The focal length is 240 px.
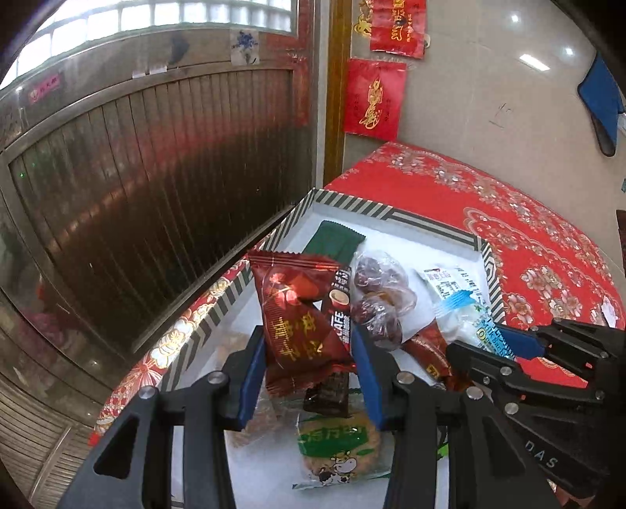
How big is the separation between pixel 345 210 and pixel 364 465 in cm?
25.3

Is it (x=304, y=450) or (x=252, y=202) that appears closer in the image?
(x=304, y=450)

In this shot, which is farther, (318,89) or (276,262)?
(318,89)

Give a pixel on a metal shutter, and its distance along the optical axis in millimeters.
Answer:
(157, 188), 315 millimeters

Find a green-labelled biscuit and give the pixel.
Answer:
(337, 450)

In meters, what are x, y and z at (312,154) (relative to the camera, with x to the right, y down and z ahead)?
(0.009, -0.358, 0.689)

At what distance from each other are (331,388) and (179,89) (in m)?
0.43

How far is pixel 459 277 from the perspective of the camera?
20.2 cm

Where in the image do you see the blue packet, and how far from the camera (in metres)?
(470,317), 0.123 metres

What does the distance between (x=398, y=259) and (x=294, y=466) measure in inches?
8.50

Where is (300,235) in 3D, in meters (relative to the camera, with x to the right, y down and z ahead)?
(-0.010, -0.037, 0.264)

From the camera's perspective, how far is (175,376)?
129 mm

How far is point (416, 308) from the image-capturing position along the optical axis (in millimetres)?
202

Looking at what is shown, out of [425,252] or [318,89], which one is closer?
[425,252]

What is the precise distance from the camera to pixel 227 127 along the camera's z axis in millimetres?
380

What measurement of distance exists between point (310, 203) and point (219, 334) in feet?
0.60

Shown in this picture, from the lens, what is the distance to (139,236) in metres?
0.32

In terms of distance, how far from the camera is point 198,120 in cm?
32.1

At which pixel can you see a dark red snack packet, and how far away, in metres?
[301, 325], 0.101 metres

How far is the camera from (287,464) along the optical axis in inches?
4.52

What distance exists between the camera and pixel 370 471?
97 mm
